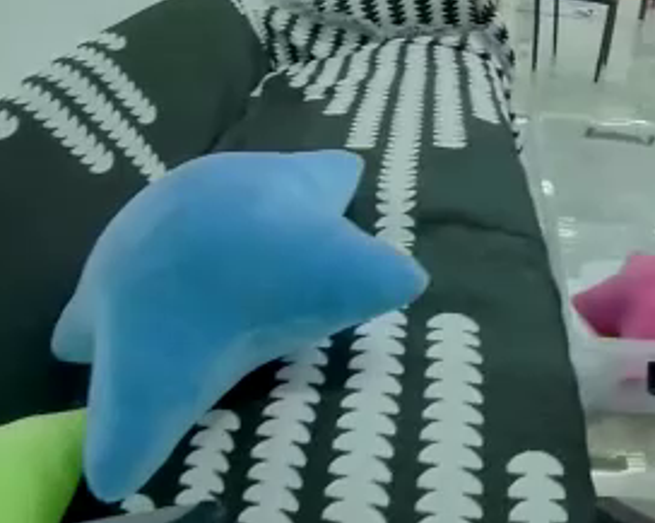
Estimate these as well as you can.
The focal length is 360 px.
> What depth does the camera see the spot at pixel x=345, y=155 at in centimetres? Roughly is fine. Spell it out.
Forty centimetres
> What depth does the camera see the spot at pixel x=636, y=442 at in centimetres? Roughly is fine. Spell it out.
Forty-four centimetres
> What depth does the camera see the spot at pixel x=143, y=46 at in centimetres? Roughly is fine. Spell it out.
Sixty-three centimetres
